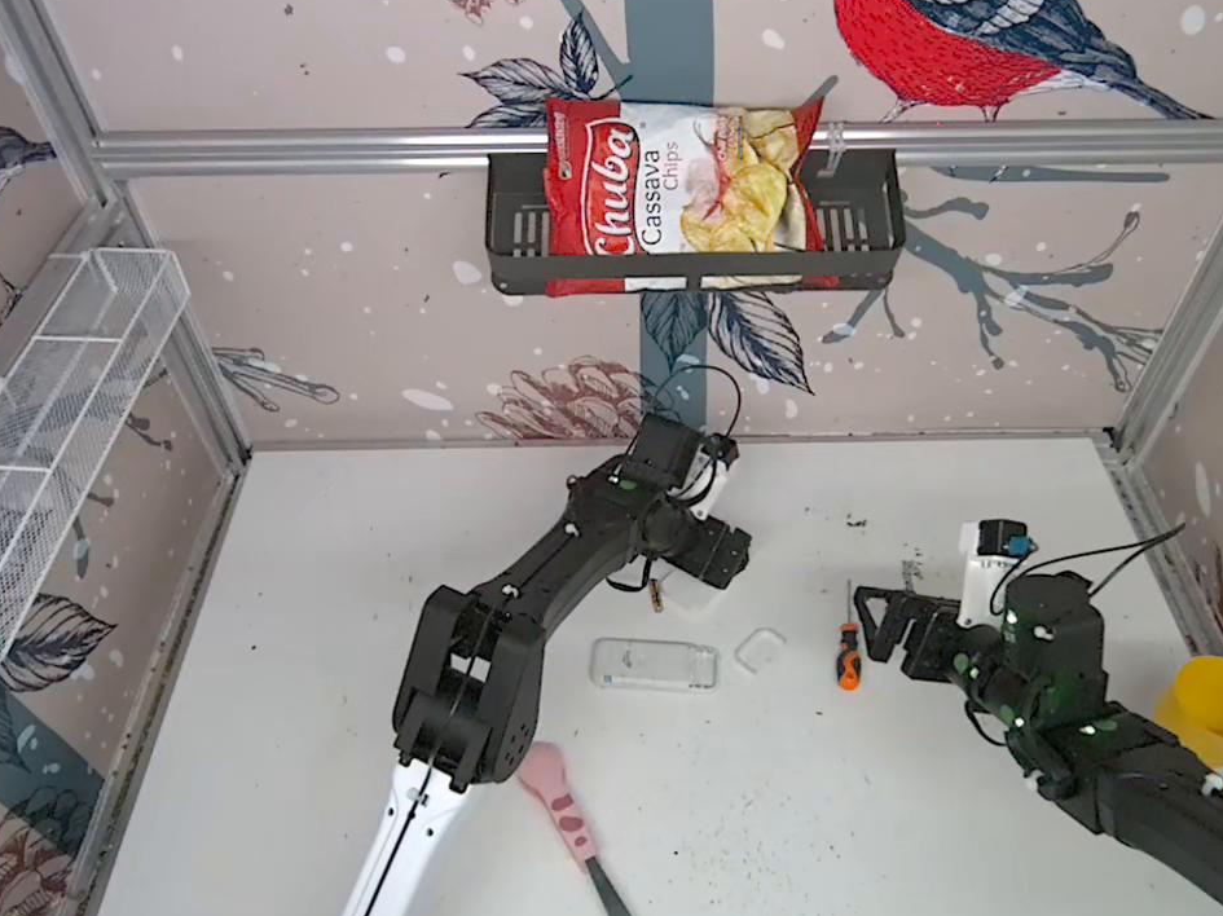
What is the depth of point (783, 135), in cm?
88.0
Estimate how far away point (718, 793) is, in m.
0.928
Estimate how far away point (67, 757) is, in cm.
93.0
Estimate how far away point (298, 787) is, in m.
0.942
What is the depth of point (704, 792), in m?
0.930
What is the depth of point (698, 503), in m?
0.967
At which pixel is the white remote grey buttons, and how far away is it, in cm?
(617, 664), 100.6 cm
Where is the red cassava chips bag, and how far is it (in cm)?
(638, 194), 88.7 cm
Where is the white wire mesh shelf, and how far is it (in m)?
(17, 447), 0.803 m
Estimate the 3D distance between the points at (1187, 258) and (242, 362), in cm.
113.0
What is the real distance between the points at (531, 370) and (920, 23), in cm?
58.0
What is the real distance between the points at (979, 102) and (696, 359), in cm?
42.4
